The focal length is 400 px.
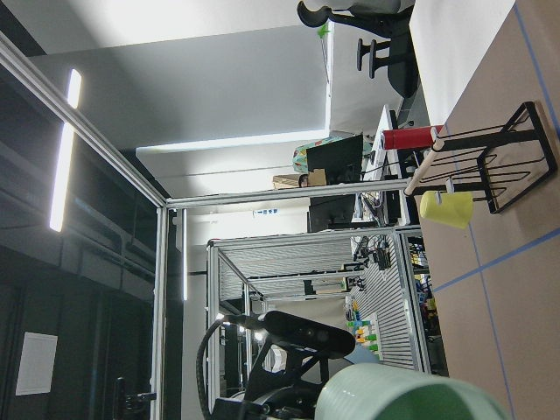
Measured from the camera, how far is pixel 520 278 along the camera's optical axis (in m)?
0.784

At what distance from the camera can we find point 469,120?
3.107 feet

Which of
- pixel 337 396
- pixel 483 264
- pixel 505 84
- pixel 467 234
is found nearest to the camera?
pixel 337 396

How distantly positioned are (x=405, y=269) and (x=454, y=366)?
833 mm

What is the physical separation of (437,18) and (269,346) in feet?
4.522

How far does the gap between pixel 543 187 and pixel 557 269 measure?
0.449 feet

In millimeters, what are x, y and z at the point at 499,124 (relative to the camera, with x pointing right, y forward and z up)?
(441, 811, 169)

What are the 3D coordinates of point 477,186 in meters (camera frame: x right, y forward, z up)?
(0.424, 0.868, 0.047)

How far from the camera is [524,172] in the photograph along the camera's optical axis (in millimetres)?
709

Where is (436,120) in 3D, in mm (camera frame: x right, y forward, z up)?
(567, 1467, 321)

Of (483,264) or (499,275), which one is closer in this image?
(499,275)

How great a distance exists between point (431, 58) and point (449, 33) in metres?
0.171

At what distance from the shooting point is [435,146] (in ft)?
2.186

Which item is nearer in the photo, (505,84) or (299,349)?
(299,349)

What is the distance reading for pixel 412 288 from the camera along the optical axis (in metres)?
1.976

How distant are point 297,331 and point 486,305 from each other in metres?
0.764

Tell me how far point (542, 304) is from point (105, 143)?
1.045 metres

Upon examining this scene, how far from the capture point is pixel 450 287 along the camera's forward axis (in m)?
1.178

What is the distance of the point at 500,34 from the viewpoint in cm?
77.1

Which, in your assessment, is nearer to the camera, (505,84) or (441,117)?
(505,84)

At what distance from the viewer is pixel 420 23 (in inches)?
60.27

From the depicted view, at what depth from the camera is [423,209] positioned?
0.807 meters

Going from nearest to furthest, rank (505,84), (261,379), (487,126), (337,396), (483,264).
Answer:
(337,396), (261,379), (505,84), (487,126), (483,264)
